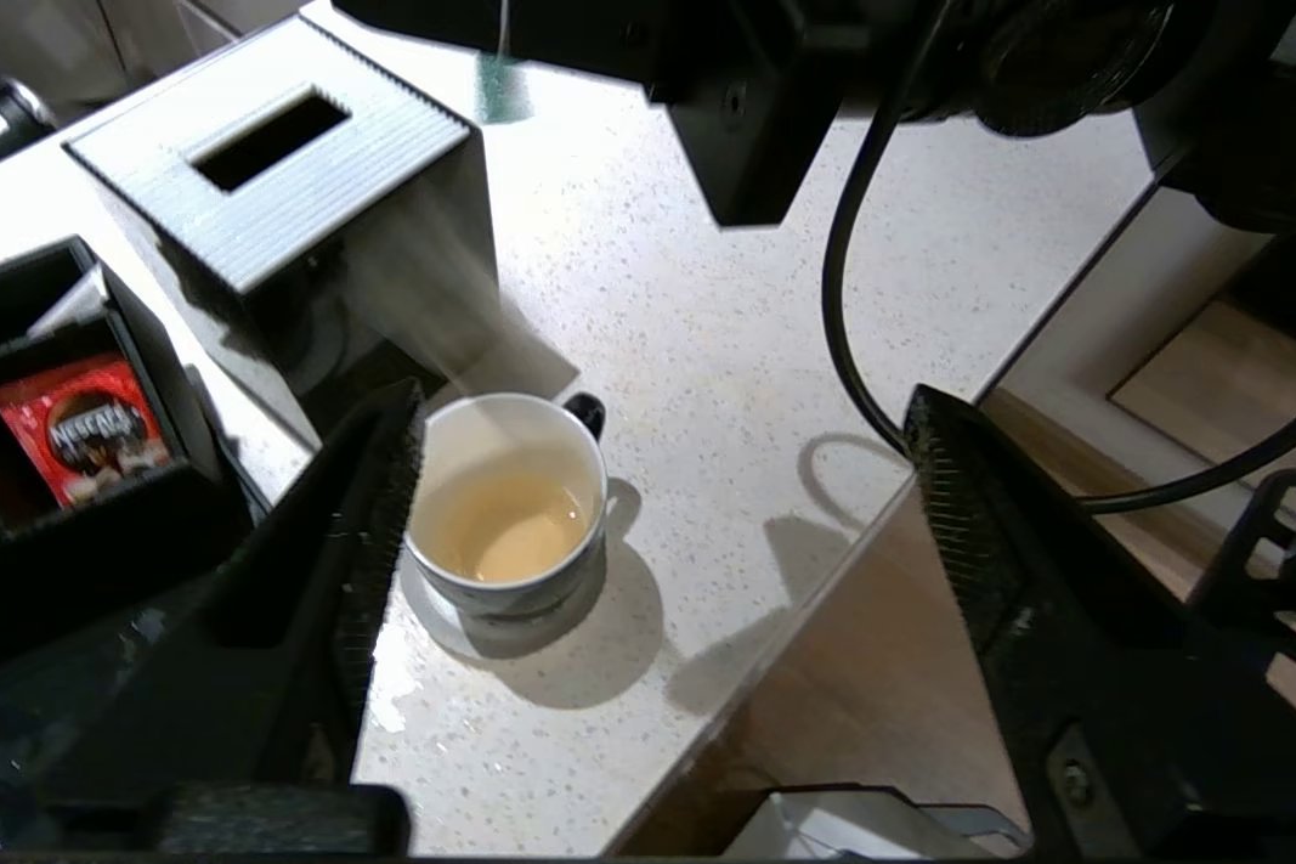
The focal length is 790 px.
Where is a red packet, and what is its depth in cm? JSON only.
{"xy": [73, 408], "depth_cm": 37.2}
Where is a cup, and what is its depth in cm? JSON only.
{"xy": [510, 447], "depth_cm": 36.2}
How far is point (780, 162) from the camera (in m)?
0.168
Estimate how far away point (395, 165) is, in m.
0.345
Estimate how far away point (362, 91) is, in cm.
36.5
